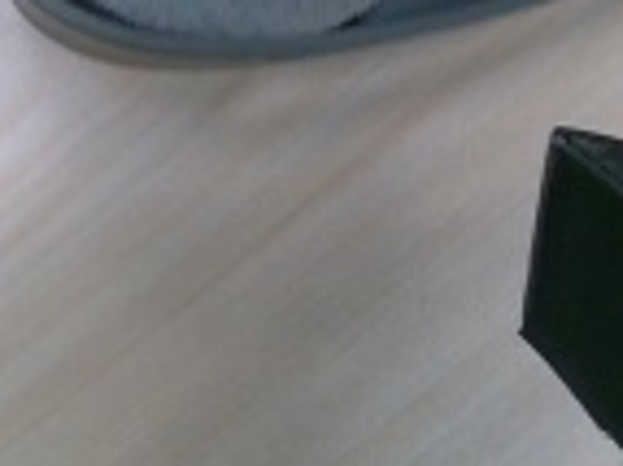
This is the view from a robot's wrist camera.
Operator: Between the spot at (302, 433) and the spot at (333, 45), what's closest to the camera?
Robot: Comparing the spot at (302, 433) and the spot at (333, 45), the smaller distance from the camera belongs to the spot at (333, 45).
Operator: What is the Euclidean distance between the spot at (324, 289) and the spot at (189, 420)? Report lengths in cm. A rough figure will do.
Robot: A string stretched from the spot at (324, 289) to the spot at (189, 420) would measure 4cm.
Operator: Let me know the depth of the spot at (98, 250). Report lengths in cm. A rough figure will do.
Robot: The spot at (98, 250) has a depth from the camera of 19cm.
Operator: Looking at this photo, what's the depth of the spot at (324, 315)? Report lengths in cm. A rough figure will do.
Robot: As far as I can tell, the spot at (324, 315) is 20cm from the camera.
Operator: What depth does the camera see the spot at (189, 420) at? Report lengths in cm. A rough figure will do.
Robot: From the viewpoint of this photo, the spot at (189, 420) is 20cm away.
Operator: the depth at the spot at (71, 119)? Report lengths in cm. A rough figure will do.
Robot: In this image, the depth of the spot at (71, 119) is roughly 18cm.
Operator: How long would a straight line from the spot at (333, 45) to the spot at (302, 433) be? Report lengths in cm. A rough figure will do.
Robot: The spot at (333, 45) and the spot at (302, 433) are 8cm apart.
